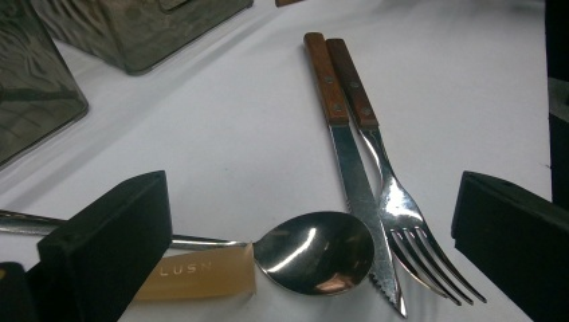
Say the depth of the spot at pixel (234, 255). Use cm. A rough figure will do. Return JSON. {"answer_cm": 11}
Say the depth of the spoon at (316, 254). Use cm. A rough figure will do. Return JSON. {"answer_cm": 12}
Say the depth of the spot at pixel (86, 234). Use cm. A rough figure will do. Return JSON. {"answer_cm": 6}
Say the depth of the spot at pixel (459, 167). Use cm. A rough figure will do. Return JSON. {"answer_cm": 17}
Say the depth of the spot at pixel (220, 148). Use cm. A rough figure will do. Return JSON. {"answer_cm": 17}
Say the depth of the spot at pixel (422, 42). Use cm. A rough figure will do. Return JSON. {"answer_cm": 26}
